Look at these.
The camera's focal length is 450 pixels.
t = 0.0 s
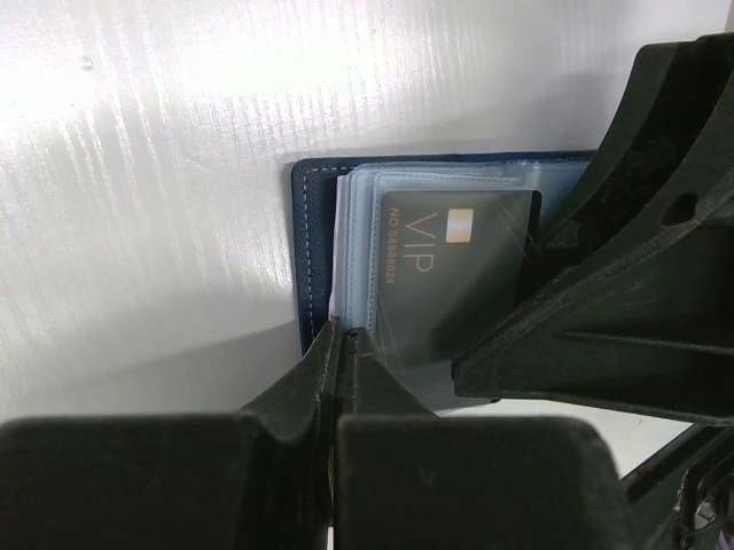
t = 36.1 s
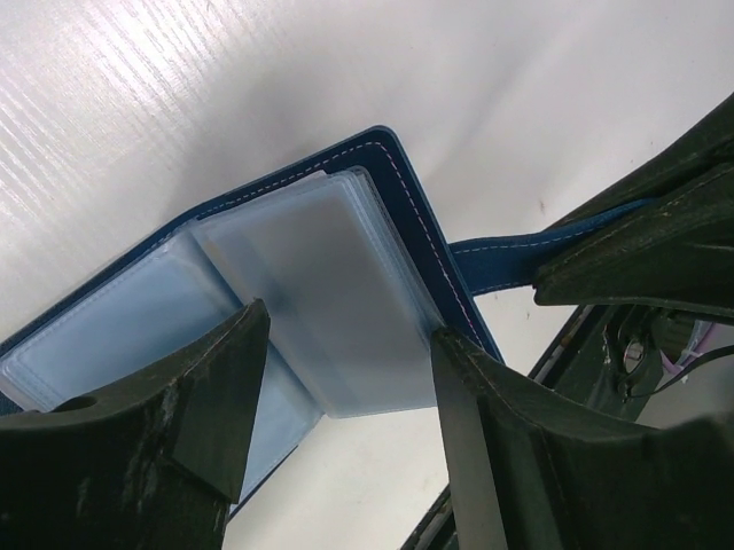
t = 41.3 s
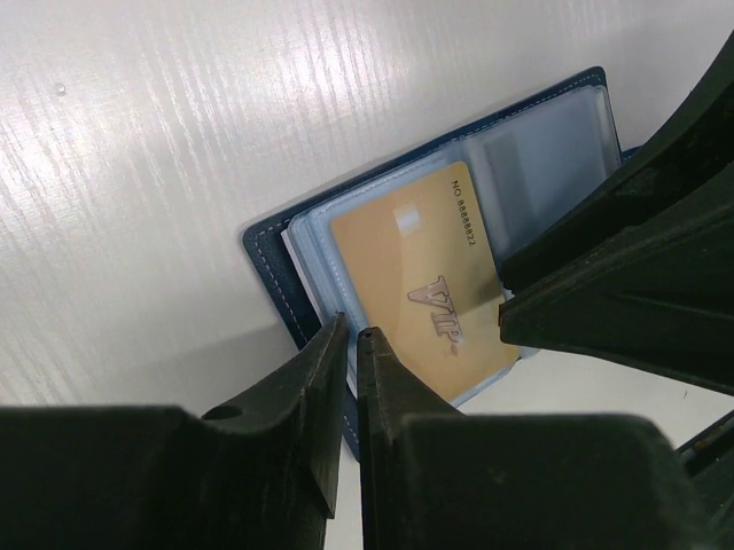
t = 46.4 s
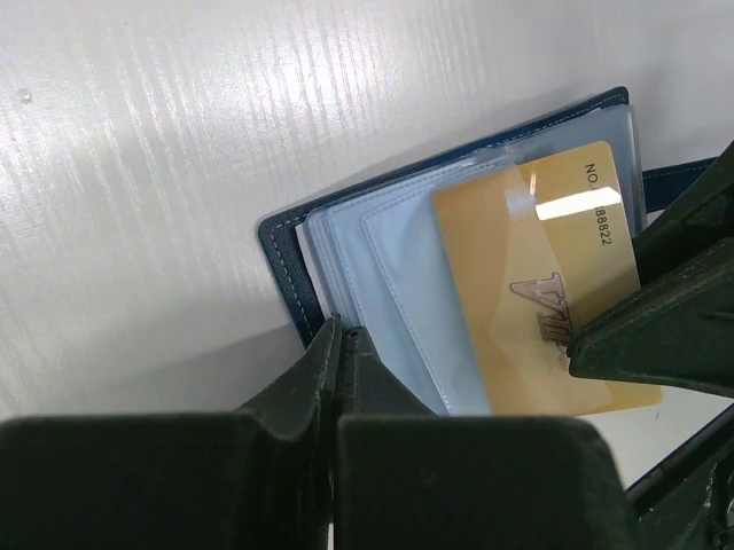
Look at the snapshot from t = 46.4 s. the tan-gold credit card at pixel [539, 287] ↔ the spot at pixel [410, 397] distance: 72 millimeters
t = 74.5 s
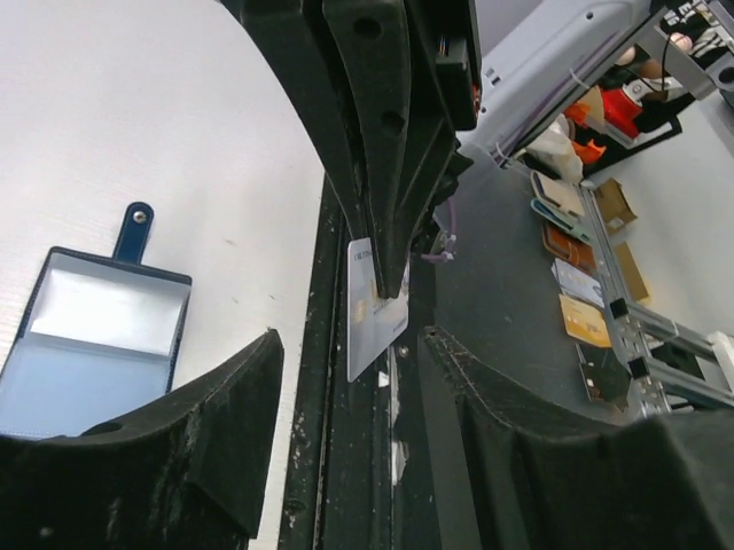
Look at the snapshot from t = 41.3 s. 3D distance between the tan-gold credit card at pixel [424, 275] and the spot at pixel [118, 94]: 109 millimeters
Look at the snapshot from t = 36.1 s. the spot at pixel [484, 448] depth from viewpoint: 86 millimeters
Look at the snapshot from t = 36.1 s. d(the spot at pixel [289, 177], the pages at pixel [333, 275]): 32 millimeters
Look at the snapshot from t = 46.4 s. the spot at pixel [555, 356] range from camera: 142 millimeters
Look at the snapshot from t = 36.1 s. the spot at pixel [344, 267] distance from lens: 135 millimeters
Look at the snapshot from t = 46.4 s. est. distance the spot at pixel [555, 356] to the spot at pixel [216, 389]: 108 millimeters
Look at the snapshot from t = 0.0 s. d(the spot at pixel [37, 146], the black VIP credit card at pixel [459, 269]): 119 millimeters
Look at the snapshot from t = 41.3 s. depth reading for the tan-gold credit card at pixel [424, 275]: 161 millimeters
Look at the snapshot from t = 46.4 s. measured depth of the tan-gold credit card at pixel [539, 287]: 139 millimeters
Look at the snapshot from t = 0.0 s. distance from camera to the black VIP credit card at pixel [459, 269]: 148 millimeters
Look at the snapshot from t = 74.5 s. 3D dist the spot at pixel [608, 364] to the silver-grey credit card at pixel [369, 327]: 609 millimeters
